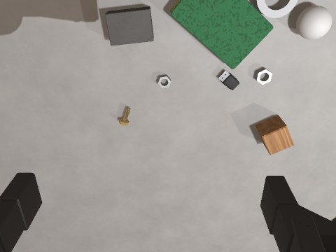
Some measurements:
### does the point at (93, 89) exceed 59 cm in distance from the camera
no

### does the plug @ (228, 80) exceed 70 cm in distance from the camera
no

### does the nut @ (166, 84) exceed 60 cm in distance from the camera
no

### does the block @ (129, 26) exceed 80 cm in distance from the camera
no

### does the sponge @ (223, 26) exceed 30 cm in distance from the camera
yes

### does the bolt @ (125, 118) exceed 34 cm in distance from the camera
yes

